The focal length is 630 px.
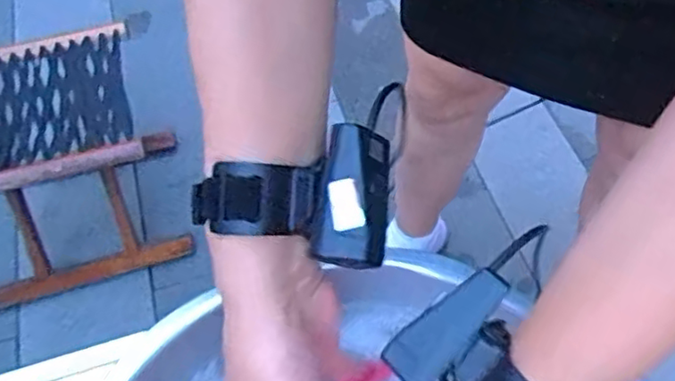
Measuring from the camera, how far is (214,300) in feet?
1.33

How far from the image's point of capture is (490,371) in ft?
0.96

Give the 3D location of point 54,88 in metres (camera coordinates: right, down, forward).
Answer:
(-0.409, -0.150, 0.976)

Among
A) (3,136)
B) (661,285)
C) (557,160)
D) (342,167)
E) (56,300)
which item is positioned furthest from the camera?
(557,160)

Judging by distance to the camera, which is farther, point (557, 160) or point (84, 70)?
point (557, 160)

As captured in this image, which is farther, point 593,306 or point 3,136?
point 3,136

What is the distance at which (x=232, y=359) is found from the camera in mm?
327

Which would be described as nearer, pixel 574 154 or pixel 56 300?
pixel 56 300

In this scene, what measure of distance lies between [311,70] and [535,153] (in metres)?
1.03

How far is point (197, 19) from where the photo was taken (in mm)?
316

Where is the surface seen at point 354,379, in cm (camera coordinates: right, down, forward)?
(1.3, 12.0, 41.2)

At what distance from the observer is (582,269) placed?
27.6cm

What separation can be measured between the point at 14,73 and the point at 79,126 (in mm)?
151

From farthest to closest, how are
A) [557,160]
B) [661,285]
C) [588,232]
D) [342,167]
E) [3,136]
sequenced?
1. [557,160]
2. [3,136]
3. [342,167]
4. [588,232]
5. [661,285]

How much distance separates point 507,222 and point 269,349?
96.0 centimetres

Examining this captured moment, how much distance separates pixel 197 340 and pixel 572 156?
1051 mm

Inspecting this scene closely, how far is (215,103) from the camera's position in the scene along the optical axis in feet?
1.03

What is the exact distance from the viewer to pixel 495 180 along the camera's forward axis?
1.23 m

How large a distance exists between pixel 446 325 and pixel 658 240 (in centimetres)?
11.0

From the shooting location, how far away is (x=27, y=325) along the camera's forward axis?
1.08m

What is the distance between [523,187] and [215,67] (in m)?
1.03

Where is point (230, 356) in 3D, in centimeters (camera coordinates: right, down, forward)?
(-5.1, 8.2, 32.8)

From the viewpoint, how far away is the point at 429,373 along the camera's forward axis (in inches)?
12.18
